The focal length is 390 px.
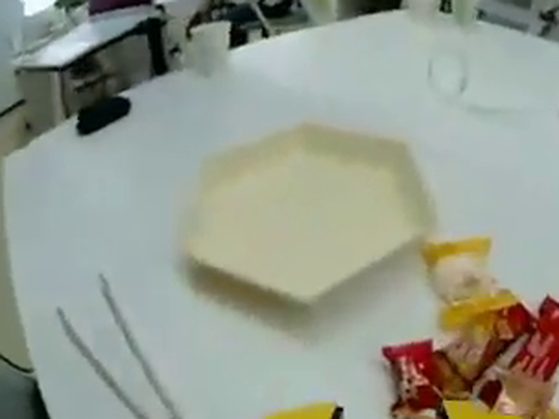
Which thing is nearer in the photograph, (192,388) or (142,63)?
(192,388)

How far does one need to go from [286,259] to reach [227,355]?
0.086 metres

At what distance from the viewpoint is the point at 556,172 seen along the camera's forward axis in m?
0.337

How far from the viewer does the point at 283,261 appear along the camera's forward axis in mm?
289

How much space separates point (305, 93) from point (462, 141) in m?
0.240

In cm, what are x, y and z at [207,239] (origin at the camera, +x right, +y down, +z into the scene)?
(-6.0, 2.3, 31.7)

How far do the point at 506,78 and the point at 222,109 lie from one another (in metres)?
0.463

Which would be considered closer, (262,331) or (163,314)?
(262,331)

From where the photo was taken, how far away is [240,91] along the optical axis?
58.4cm

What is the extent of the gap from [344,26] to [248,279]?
0.815 m

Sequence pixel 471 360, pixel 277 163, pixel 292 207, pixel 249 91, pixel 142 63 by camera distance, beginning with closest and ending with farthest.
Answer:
pixel 471 360 < pixel 292 207 < pixel 277 163 < pixel 249 91 < pixel 142 63

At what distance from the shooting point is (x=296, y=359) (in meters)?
0.229

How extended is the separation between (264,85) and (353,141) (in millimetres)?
269

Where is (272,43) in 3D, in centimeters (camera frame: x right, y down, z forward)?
(-3.2, -35.8, 80.3)

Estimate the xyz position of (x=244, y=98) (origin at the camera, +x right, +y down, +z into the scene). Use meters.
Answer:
(-0.056, -0.159, 0.555)

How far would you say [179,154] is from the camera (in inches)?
17.82

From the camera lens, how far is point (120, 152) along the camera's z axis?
1.587 ft

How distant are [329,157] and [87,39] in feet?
2.171

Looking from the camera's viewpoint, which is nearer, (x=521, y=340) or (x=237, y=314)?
(x=521, y=340)

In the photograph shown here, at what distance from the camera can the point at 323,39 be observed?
0.790 meters

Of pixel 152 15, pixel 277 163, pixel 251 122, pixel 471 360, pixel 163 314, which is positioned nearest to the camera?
pixel 471 360

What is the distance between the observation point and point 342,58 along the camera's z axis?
667 mm

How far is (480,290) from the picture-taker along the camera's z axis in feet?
0.724
